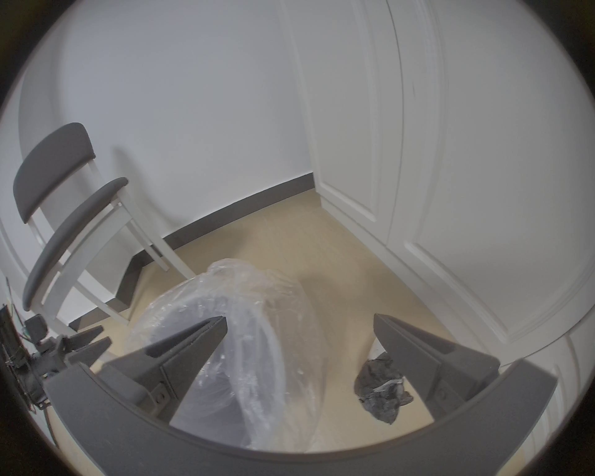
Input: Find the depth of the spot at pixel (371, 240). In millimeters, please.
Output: Somewhere near 472 mm.
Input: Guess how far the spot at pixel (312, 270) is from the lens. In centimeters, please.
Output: 49.7 cm or so.
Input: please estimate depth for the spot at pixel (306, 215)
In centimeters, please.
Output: Estimated at 71.8 cm.
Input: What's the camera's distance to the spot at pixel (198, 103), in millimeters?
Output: Maybe 452 mm.
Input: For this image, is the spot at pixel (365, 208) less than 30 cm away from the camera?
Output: No
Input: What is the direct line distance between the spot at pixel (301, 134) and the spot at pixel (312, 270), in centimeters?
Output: Somewhere around 63.1 cm.
